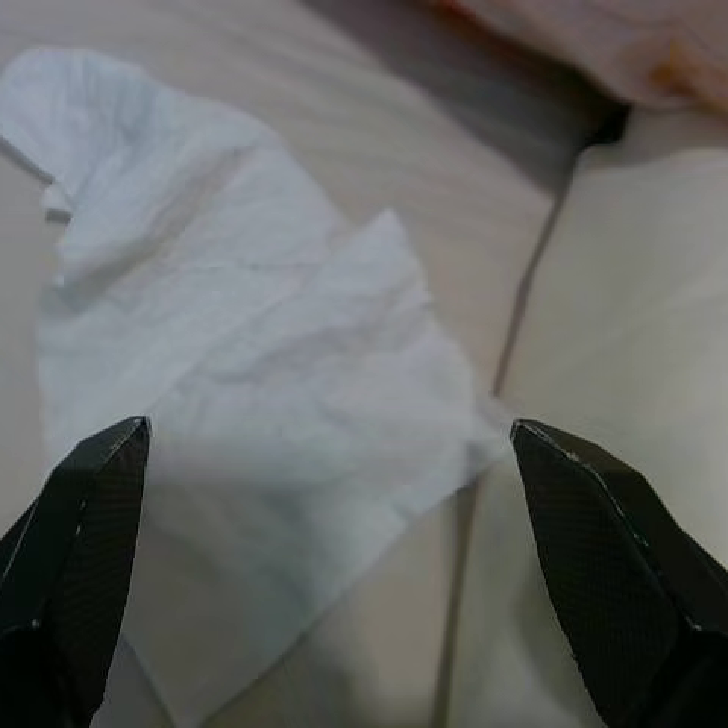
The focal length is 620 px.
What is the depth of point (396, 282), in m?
0.142
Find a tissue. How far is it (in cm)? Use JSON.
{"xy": [238, 366], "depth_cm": 13.3}
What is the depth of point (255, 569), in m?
0.118
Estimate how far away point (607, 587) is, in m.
0.078
